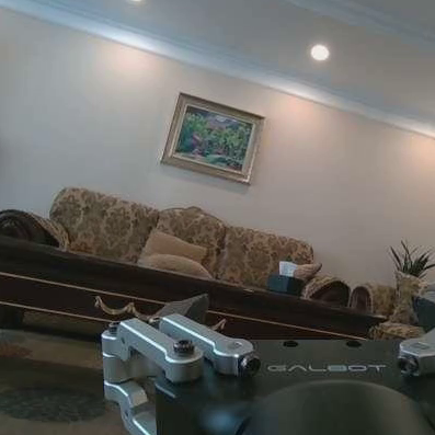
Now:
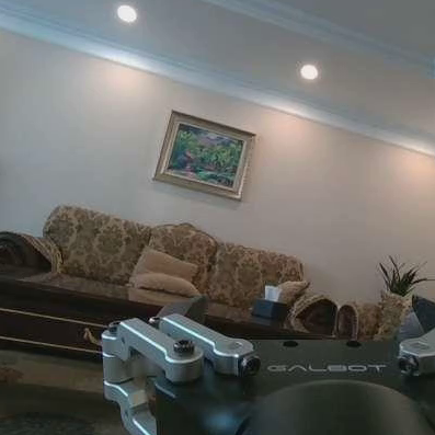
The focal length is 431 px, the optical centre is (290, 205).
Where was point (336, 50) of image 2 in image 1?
[348, 28]
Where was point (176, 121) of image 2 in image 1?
[185, 103]
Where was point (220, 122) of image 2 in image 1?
[229, 104]
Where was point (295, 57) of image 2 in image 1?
[305, 37]
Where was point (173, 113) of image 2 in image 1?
[181, 95]
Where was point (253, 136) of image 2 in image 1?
[262, 119]
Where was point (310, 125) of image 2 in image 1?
[320, 108]
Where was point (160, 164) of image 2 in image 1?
[168, 147]
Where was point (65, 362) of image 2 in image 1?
[73, 341]
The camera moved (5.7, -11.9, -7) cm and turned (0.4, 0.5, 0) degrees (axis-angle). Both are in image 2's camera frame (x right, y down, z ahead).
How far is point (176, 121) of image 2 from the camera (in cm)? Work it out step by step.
Same point in image 1: (185, 103)
Lens distortion: small
Without the rotation = (185, 103) rotated by (-0.4, -0.5, 0) degrees = (181, 106)
Disparity in y = 106 − 121 = -15 px
Pixels from centre = 106 − 205 = -99 px
Depth = (focal length × move down − pixels from centre × move ahead) ÷ disparity = (431 × (-11.9) − (-99) × (-7)) ÷ (-15) = (-5128.9 − 693) ÷ (-15) = -5821.9 ÷ (-15) = 388.1 cm
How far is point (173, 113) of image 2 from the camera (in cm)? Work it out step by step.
Same point in image 1: (181, 95)
Lens distortion: small
Without the rotation = (181, 95) rotated by (-0.4, -0.5, 0) degrees = (177, 98)
Disparity in y = 98 − 113 = -15 px
Pixels from centre = 98 − 205 = -107 px
Depth = (focal length × move down − pixels from centre × move ahead) ÷ disparity = (431 × (-11.9) − (-107) × (-7)) ÷ (-15) = (-5128.9 − 749) ÷ (-15) = -5877.9 ÷ (-15) = 391.9 cm
